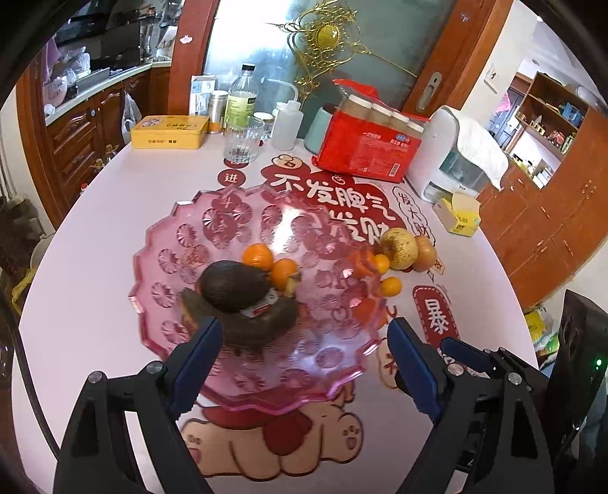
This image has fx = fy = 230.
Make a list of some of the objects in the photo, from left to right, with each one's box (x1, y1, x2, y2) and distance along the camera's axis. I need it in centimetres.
pink glass bowl: [130, 185, 385, 415]; 28.0 cm
yellow cardboard box: [131, 116, 209, 149]; 39.3 cm
dark avocado: [181, 288, 298, 352]; 22.1 cm
dark avocado: [198, 260, 272, 313]; 23.1 cm
clear drinking glass: [224, 116, 264, 164]; 43.7 cm
green labeled bottle: [225, 63, 258, 126]; 44.5 cm
small orange fruit: [242, 243, 273, 271]; 28.5 cm
small orange fruit: [271, 258, 298, 291]; 28.4 cm
red plastic-wrapped bottle pack: [315, 80, 428, 182]; 47.7 cm
small orange fruit: [374, 254, 390, 276]; 36.3 cm
yellow pear: [380, 228, 418, 270]; 36.1 cm
small orange fruit: [381, 277, 402, 297]; 34.6 cm
white countertop appliance: [406, 107, 508, 203]; 51.5 cm
yellow cardboard box: [433, 193, 481, 237]; 55.2 cm

